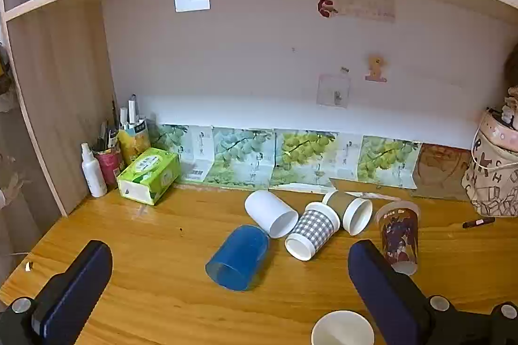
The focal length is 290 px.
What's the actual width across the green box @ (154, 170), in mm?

142 mm

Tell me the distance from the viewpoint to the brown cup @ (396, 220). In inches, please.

16.2 in

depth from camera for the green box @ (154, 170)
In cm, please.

60.6 cm

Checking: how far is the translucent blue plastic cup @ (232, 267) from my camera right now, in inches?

15.1 in

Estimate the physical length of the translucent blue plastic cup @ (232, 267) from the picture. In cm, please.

10.9 cm

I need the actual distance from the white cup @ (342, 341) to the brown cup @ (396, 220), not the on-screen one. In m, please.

0.245 m

